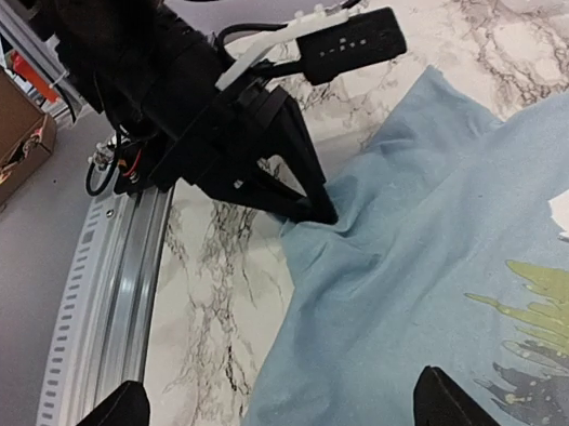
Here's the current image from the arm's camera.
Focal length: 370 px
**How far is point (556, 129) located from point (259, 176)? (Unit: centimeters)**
Close to 21.4 cm.

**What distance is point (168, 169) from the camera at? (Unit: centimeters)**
Looks like 18.6 cm.

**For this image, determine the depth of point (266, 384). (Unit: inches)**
That's 7.7 in.

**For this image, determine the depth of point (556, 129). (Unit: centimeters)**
21.3 cm.

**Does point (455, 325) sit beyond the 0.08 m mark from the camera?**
yes

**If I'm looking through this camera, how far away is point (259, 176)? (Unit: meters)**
0.232 m from the camera.

